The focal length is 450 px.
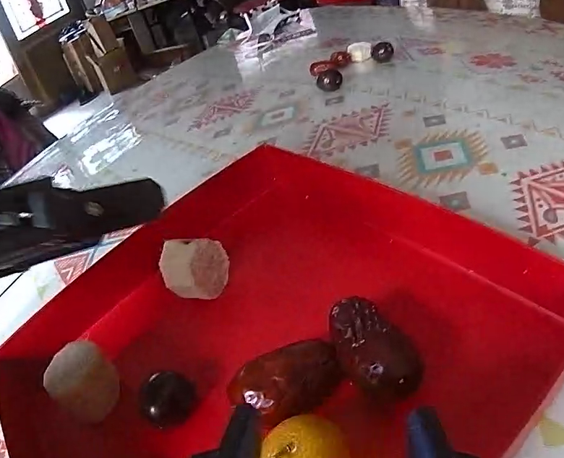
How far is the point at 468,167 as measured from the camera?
0.920ft

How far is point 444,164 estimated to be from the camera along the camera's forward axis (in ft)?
0.95

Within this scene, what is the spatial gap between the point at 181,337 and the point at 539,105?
33.5 centimetres

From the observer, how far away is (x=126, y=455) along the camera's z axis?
18.2cm

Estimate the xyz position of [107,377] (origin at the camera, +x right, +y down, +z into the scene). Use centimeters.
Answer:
(-9.0, 7.1, 20.3)

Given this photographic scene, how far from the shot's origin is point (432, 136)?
1.063ft

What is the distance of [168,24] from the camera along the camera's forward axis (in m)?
3.73

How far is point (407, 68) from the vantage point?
45.2 cm

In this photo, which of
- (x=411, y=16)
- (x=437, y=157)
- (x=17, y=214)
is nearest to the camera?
(x=17, y=214)

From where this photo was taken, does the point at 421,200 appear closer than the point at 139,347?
Yes

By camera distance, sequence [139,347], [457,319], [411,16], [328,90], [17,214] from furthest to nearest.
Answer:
[411,16] → [328,90] → [139,347] → [457,319] → [17,214]

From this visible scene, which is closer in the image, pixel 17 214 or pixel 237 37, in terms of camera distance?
pixel 17 214

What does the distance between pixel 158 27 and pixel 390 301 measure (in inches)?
170.09

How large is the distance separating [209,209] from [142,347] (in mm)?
103

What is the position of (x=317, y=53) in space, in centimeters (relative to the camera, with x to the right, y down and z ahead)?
(4.3, -24.2, 57.2)

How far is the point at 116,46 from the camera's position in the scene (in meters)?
3.88

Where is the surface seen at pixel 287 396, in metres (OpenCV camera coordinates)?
(0.001, 0.063, 0.159)

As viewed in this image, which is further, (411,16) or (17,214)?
(411,16)

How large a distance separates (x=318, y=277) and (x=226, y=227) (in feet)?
0.29

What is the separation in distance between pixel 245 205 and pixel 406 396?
0.19 meters

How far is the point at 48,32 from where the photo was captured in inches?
166.48

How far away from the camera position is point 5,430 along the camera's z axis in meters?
0.17

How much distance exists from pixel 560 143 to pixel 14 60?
5298 millimetres
